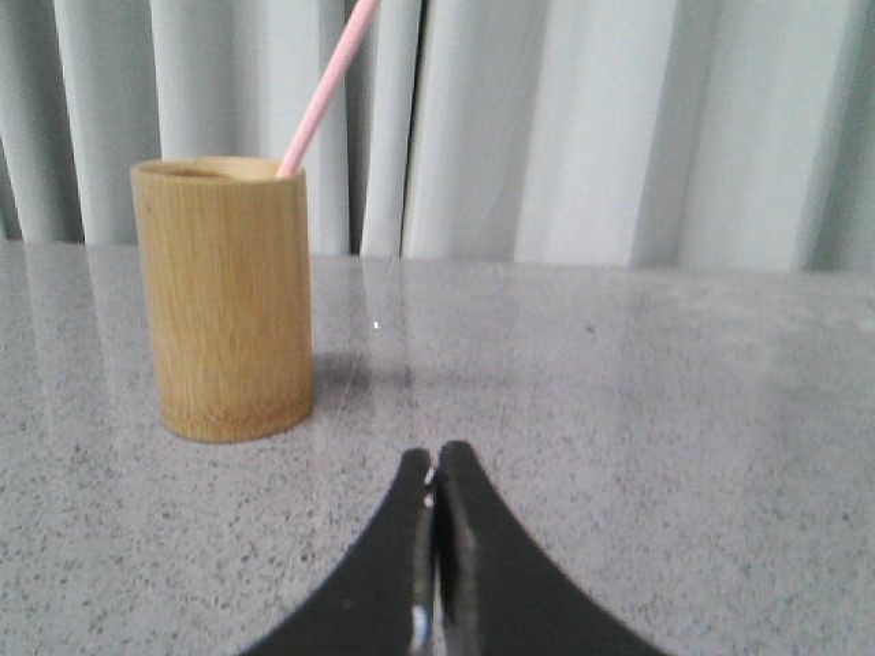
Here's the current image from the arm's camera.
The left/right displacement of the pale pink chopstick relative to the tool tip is 5.3 cm left.
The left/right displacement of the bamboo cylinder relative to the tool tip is 9.8 cm left.
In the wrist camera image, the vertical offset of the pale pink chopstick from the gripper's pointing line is 5.8 cm up.
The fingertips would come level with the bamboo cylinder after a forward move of 19.5 cm.
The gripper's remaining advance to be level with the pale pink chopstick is 22.4 cm.
